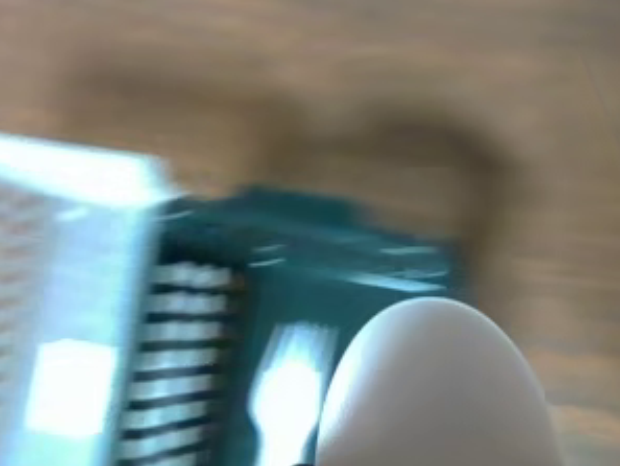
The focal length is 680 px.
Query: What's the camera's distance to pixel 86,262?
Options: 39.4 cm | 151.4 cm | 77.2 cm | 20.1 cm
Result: 39.4 cm
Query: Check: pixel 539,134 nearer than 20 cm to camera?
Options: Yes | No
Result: No
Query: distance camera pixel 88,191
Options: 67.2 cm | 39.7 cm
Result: 39.7 cm
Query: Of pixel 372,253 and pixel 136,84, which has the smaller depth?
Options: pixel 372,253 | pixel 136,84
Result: pixel 372,253
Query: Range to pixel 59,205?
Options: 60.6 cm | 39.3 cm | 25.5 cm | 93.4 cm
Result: 39.3 cm
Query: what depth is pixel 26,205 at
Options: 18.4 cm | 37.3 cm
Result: 37.3 cm
